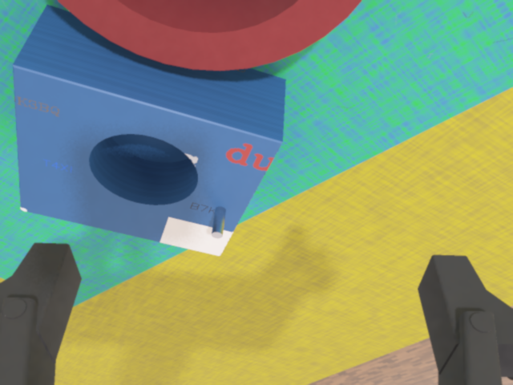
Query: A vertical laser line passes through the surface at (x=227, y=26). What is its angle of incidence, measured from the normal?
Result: 90 deg
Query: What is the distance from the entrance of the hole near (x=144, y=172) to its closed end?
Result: 24 mm
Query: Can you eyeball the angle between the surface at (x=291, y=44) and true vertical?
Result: 90 deg
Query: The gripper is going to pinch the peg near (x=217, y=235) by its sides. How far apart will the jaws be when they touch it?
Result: 5 mm
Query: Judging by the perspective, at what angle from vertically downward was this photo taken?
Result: 52 deg
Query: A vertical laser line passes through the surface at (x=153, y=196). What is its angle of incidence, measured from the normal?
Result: 90 deg
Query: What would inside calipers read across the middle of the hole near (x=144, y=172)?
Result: 42 mm
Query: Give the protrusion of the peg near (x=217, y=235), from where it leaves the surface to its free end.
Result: 13 mm
